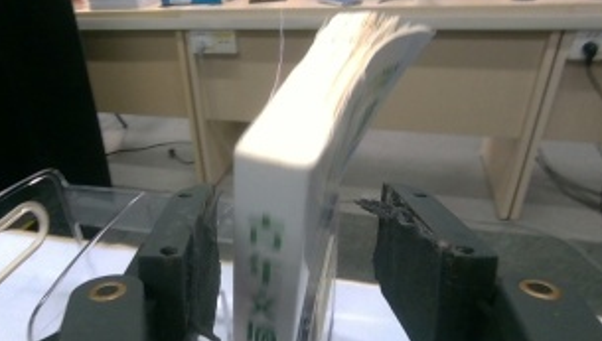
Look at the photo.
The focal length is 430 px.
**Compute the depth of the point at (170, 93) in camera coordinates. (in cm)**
164.9 centimeters

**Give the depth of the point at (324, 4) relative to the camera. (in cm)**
142.7 centimeters

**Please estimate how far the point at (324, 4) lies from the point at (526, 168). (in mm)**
882 millimeters

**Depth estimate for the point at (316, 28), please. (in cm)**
142.2 centimeters

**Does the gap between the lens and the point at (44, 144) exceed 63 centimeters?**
yes

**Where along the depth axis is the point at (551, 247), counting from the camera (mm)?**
1532 millimeters

